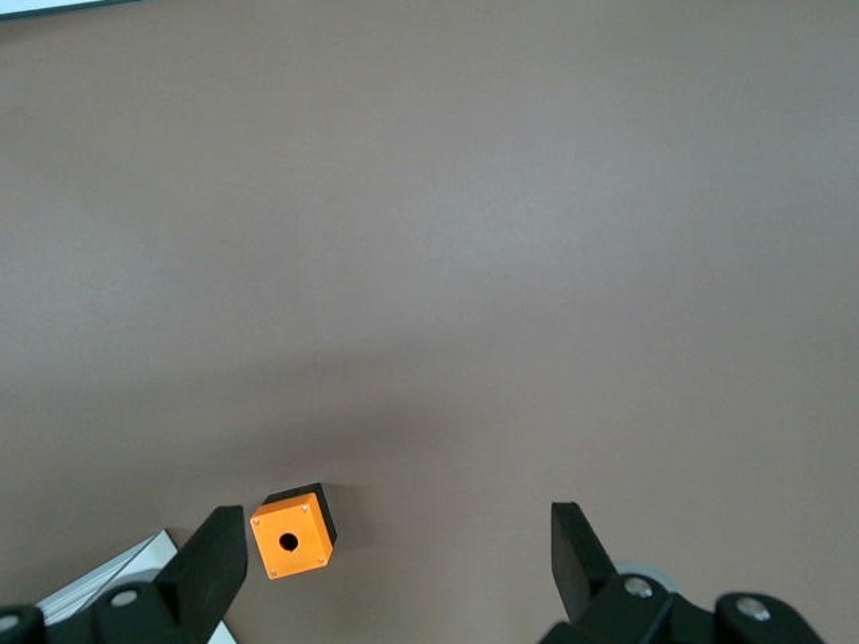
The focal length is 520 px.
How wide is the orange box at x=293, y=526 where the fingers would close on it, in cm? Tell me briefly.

A gripper closing on the orange box at x=293, y=526 needs an opening of about 8.8 centimetres.

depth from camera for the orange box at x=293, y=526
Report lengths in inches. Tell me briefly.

The distance from the camera to the orange box at x=293, y=526 is 23.3 inches.

